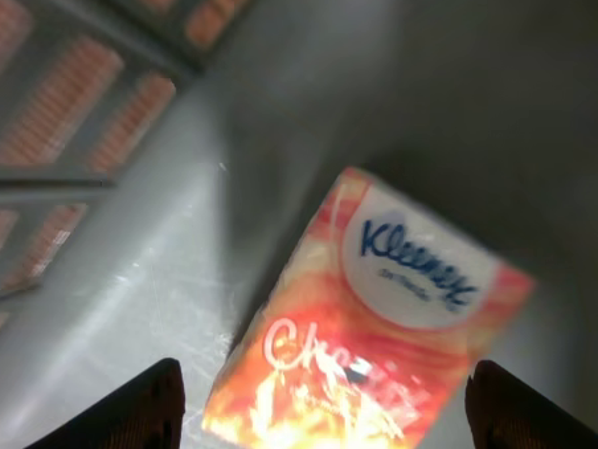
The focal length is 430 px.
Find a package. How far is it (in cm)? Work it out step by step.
Pixel: (393, 302)
Edge pixels: (274, 293), (446, 401)
Size in the image = sqrt((446 - 274)^2 + (401 - 293)^2) = 203 px
Real size: about 4.8 cm
Distance = focal length * real size / size in the image = 430 * 4.8 / 203 = 10.2 cm
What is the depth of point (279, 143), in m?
0.120
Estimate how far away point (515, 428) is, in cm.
7.2
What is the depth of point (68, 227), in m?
0.110
